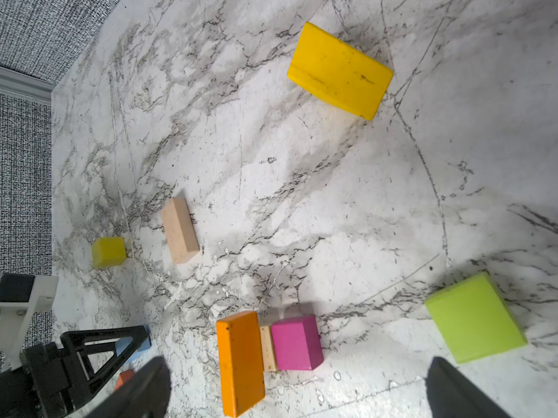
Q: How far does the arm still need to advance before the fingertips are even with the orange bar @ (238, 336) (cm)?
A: 7.2 cm
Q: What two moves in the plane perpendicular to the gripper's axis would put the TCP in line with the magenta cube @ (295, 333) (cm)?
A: Left: 0.1 cm and down: 6.0 cm
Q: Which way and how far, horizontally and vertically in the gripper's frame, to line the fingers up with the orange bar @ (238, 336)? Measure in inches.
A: Left: 1.6 in and down: 2.5 in
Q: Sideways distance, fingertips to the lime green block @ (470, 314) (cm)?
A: Right: 8.0 cm
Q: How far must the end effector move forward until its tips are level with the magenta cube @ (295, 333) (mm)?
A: 70 mm
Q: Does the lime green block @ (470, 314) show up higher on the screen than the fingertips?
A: Yes
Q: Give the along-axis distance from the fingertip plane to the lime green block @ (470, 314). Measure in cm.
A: 3.1 cm
